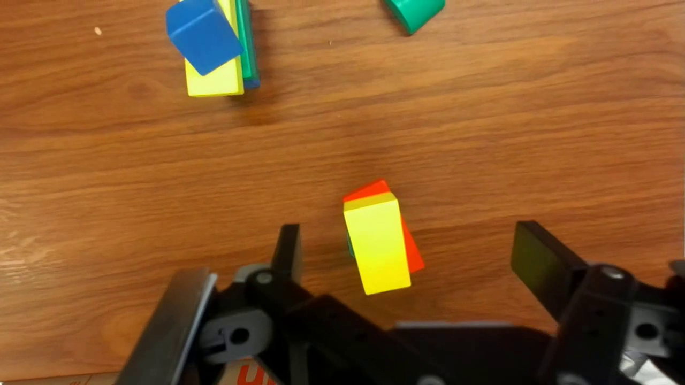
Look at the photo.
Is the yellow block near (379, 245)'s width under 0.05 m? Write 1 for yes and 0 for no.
1
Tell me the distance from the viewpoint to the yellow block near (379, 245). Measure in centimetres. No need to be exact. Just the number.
24
